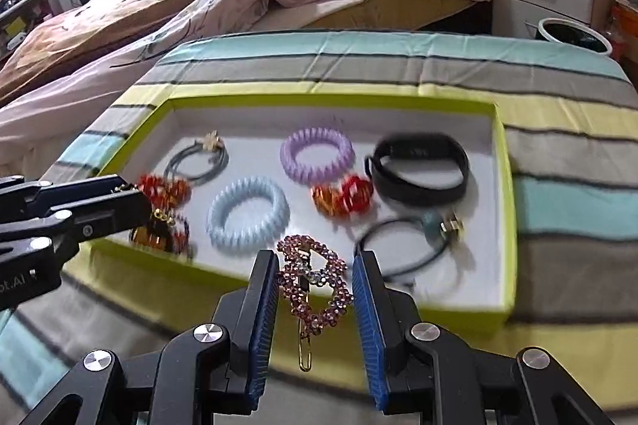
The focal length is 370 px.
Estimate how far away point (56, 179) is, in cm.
31.2
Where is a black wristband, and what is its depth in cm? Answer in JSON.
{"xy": [406, 145], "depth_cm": 23.7}
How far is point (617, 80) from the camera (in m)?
0.268
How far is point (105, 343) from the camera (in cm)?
18.3
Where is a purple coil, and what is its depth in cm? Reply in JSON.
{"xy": [307, 175], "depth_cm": 24.5}
